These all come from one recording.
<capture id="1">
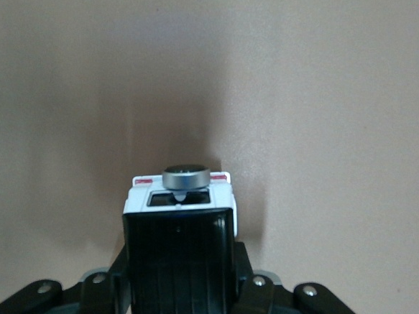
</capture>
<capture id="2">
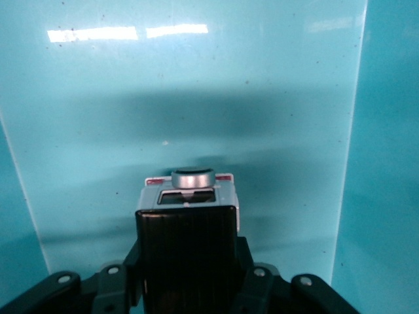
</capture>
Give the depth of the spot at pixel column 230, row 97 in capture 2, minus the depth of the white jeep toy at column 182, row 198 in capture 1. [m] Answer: 0.028 m
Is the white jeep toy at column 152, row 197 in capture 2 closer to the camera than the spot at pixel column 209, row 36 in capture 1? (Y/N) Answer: Y
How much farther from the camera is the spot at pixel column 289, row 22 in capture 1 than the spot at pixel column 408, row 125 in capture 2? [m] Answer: 0.021 m
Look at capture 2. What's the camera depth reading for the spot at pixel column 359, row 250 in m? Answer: 0.176 m
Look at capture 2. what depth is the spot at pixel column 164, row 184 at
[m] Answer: 0.140 m
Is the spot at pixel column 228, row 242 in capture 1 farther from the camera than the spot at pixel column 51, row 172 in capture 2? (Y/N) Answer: N
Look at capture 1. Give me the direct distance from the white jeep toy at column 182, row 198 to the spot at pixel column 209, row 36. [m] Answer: 0.087 m
